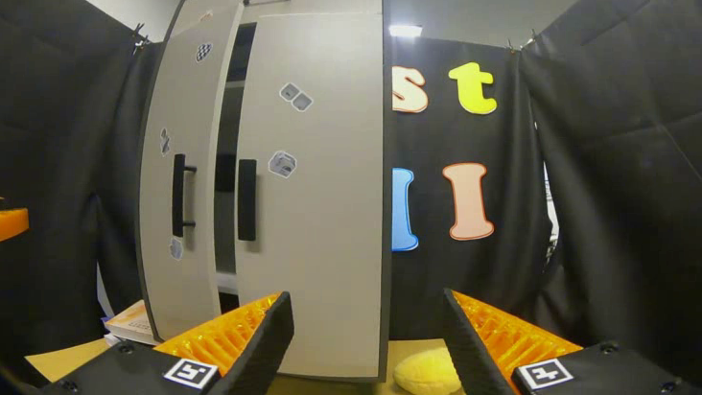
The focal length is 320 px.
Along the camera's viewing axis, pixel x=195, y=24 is fifty-three centimetres out.
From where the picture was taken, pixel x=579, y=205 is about seventy-seven centimetres away.
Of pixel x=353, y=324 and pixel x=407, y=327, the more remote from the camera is pixel x=407, y=327.
